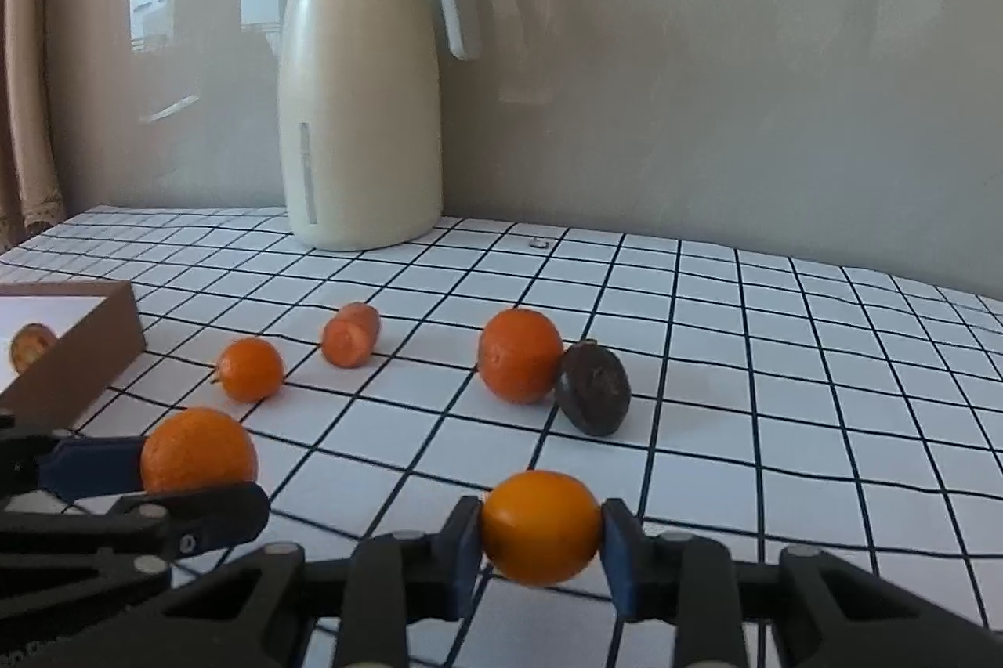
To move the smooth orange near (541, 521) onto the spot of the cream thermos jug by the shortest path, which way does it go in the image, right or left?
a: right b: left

b

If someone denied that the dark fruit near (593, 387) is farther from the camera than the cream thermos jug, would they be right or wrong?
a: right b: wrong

a

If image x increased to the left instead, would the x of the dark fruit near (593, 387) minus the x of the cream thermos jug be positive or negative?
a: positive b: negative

b

